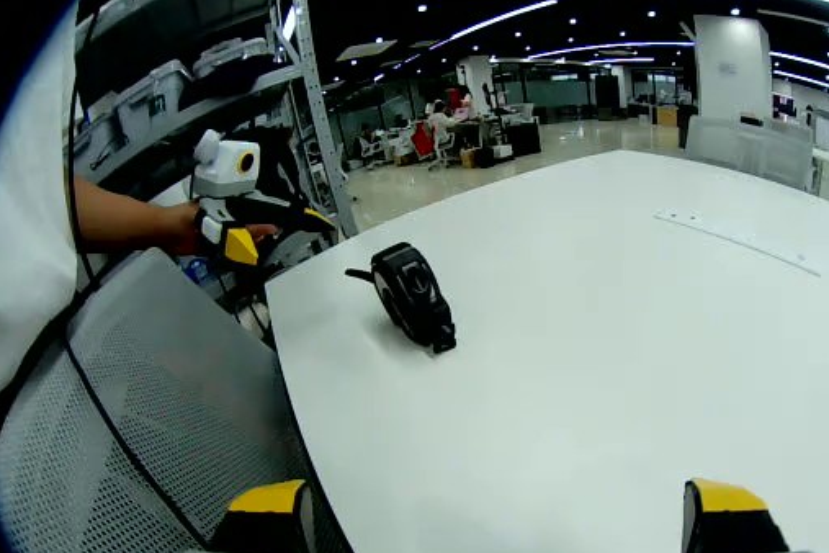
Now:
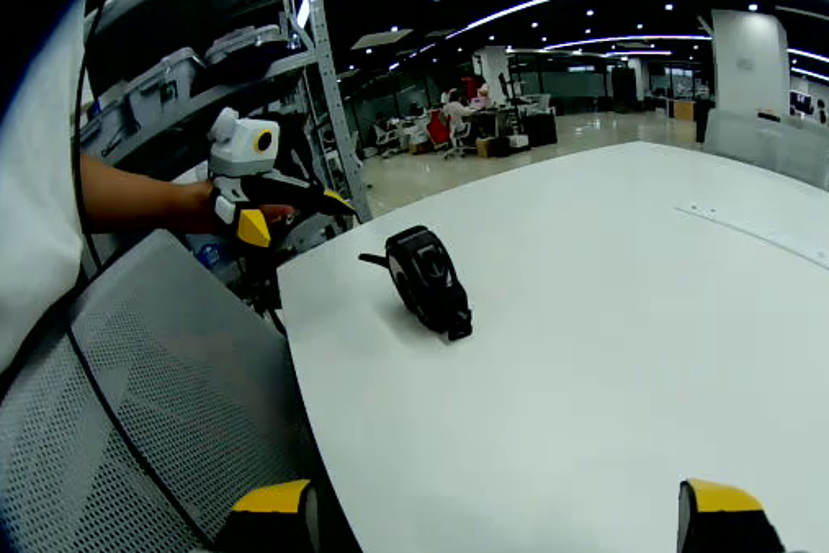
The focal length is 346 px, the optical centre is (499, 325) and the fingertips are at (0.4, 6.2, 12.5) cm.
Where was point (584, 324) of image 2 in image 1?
[566, 334]
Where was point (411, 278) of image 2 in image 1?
[396, 294]
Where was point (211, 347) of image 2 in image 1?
[204, 363]
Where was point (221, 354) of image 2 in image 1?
[213, 369]
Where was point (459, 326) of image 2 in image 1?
[443, 339]
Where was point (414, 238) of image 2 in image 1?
[398, 254]
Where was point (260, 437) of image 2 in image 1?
[255, 450]
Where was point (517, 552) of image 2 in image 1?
out of view
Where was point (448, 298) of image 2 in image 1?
[432, 313]
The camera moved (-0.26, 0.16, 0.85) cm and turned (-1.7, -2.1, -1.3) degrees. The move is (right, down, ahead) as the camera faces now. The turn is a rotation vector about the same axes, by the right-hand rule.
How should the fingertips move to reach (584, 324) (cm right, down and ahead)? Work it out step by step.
Same point in image 1: (566, 334)
Lens distortion: small
With the camera's turn undone = (566, 334) rotated by (1.7, 2.1, 1.3) degrees = (579, 325)
Disparity in x = 579 - 584 = -5 px, too small to triangulate
Depth by eye ≈ 29.8 cm
Right of the camera ≈ 7.5 cm
Down from the camera ≈ -0.1 cm
Offset = (right, down, depth) - fingertips = (7.5, -0.1, 29.8) - (0.4, 6.2, 12.5) = (7.1, -6.3, 17.3) cm
If I closed now, would that point be between the fingertips? no
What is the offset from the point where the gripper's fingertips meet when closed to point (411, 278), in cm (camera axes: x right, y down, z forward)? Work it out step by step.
Same point in image 1: (396, 294)
Lens distortion: small
With the camera's turn undone = (396, 294) rotated by (1.7, 2.1, 1.3) degrees = (410, 282)
Disparity in y = 282 - 278 = 4 px, too small to triangulate
Depth by eye ≈ 29.4 cm
Right of the camera ≈ -7.7 cm
Down from the camera ≈ -4.1 cm
Offset = (right, down, depth) - fingertips = (-7.7, -4.1, 29.4) - (0.4, 6.2, 12.5) = (-8.1, -10.3, 16.9) cm
If I closed now, would that point be between the fingertips? no
